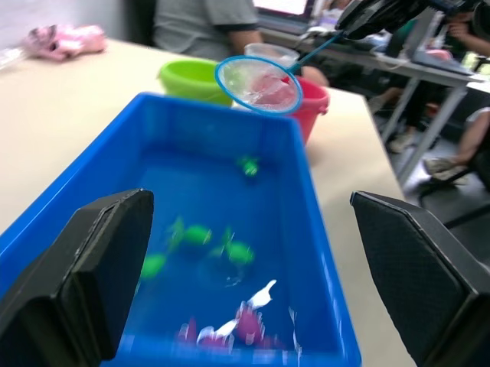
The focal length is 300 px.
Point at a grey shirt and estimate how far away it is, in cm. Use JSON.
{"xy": [191, 27], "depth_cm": 95.7}
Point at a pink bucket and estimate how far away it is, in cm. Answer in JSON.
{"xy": [315, 103], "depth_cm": 34.8}
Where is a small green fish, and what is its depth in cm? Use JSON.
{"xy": [157, 260], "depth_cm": 24.3}
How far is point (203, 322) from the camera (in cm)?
20.7
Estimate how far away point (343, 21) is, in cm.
30.9
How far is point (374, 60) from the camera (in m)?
1.180
